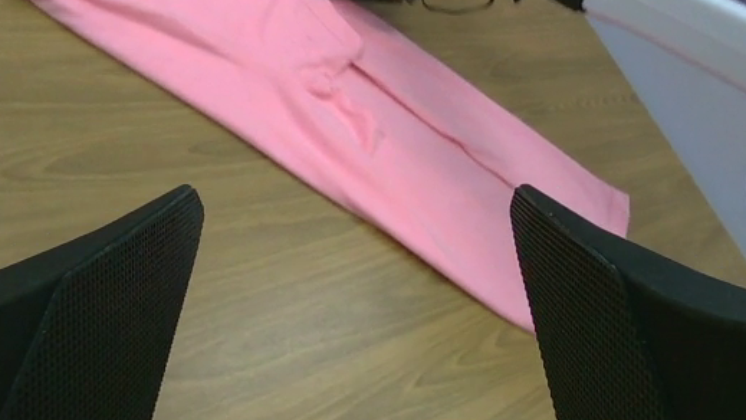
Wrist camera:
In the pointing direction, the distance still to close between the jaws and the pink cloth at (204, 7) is 314 mm.
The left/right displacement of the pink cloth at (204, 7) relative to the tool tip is 145 mm left.
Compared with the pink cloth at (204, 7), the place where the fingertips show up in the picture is lower.
